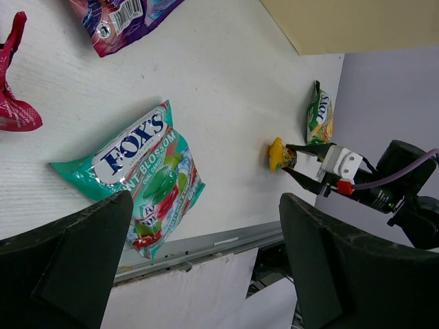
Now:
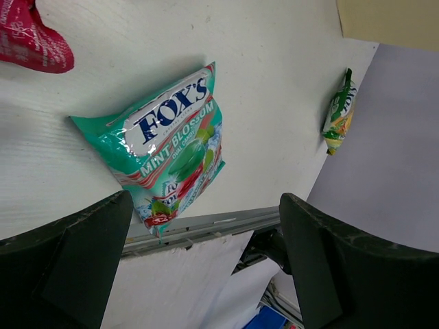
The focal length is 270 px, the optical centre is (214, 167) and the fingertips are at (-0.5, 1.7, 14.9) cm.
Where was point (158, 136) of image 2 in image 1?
[124, 166]
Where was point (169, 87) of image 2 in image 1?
[128, 126]
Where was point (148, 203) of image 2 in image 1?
[132, 227]
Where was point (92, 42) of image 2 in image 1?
[59, 104]
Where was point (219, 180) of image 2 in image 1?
[204, 200]
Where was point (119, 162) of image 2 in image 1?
[94, 193]
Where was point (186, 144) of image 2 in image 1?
[155, 171]
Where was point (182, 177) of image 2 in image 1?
[157, 199]
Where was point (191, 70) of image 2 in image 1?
[148, 110]
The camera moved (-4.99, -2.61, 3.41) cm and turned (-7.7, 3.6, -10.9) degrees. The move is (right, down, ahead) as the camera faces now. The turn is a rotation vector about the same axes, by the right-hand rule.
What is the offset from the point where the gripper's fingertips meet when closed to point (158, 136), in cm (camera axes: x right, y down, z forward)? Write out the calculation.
Same point in image 1: (124, 166)
Lens distortion: small
With the camera's turn undone = (124, 166) rotated by (7.7, -3.6, 10.9) degrees = (109, 110)
Disparity in x = 109 - 158 = -49 px
Pixels from centre = 109 - 214 = -105 px
Depth = (focal length * move right - pixels from centre * move ahead) / disparity = (270 * (-4.99) - (-105) * 3.41) / (-49) = (-1347.3 - (-358.05)) / (-49) = -989.25 / (-49) = 20.2 cm
Right of the camera = (x - centre x) * depth / focal length = (158 - 214) * 20.2 / 270 = -4.2 cm
Down from the camera = (y - centre y) * depth / focal length = (136 - 167) * 20.2 / 270 = -2.3 cm
Offset = (right, down, depth) - fingertips = (-4.2, -2.3, 20.2) - (-0.5, 1.7, 14.9) = (-3.7, -4.0, 5.3) cm
Would the fingertips close on that exact spot? no
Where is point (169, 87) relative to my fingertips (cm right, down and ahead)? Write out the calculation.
Same point in image 1: (128, 126)
Lens distortion: small
With the camera's turn undone = (128, 126) rotated by (7.7, -3.6, 10.9) degrees = (119, 68)
Disparity in x = 119 - 169 = -50 px
Pixels from centre = 119 - 214 = -95 px
Depth = (focal length * move right - pixels from centre * move ahead) / disparity = (270 * (-4.99) - (-95) * 3.41) / (-50) = (-1347.3 - (-323.95)) / (-50) = -1023.35 / (-50) = 20.5 cm
Right of the camera = (x - centre x) * depth / focal length = (169 - 214) * 20.5 / 270 = -3.4 cm
Down from the camera = (y - centre y) * depth / focal length = (87 - 167) * 20.5 / 270 = -6.1 cm
Offset = (right, down, depth) - fingertips = (-3.4, -6.1, 20.5) - (-0.5, 1.7, 14.9) = (-2.9, -7.8, 5.6) cm
Would the fingertips close on that exact spot? no
